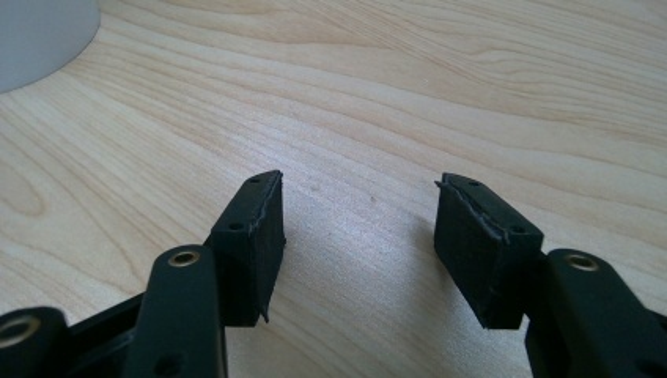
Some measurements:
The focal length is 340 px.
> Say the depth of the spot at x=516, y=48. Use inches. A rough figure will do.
6 inches
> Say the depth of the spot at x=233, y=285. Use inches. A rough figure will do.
3 inches
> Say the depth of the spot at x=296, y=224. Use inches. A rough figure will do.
4 inches
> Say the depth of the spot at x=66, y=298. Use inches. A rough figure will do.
4 inches
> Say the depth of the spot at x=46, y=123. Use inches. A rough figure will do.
5 inches
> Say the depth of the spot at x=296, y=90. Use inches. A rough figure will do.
6 inches
